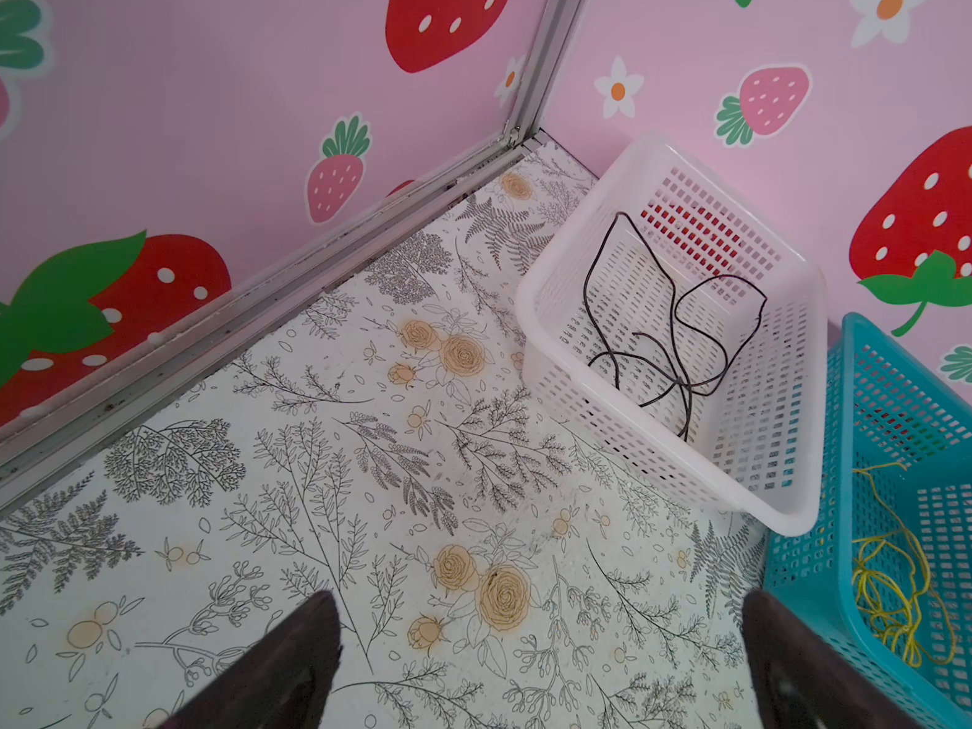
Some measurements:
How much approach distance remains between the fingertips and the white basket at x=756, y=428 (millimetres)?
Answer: 259 mm
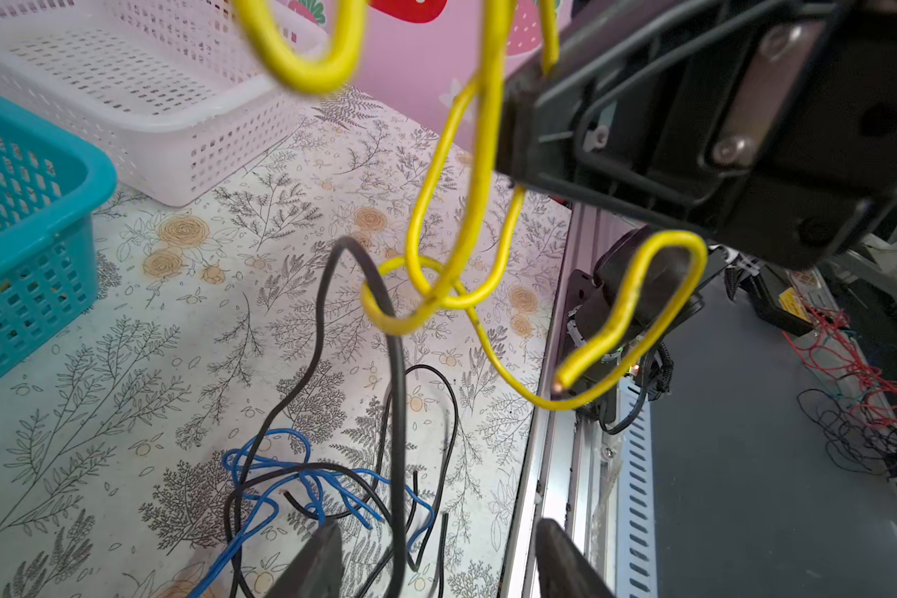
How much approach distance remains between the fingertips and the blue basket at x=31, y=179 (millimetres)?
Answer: 188 mm
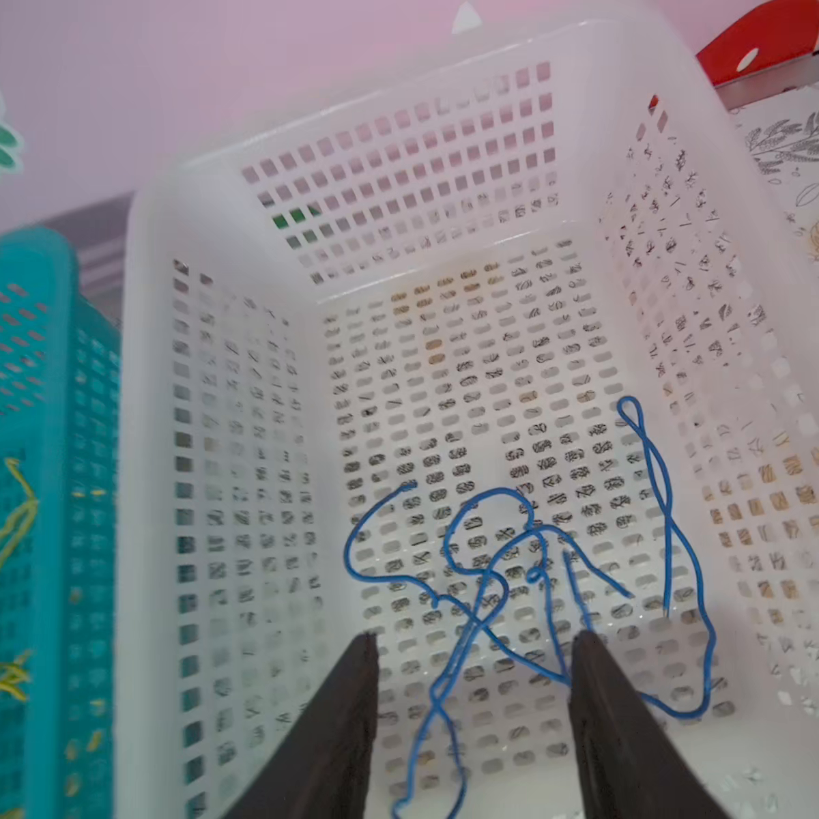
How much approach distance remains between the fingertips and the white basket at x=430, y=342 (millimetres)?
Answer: 209 mm
